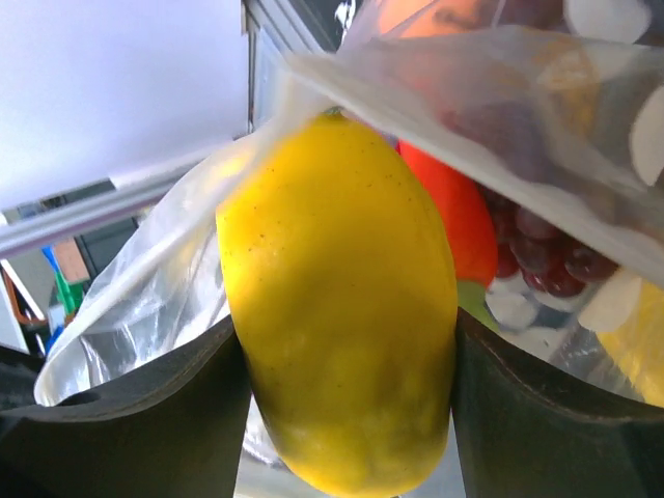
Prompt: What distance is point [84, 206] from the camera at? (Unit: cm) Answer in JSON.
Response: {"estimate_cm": 62.9}

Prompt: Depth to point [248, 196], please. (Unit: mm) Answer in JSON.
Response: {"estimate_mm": 104}

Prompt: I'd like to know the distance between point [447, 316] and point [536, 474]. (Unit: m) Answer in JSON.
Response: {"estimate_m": 0.047}

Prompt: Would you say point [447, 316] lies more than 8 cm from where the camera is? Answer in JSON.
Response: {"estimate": true}

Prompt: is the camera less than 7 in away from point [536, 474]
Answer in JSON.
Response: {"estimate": true}

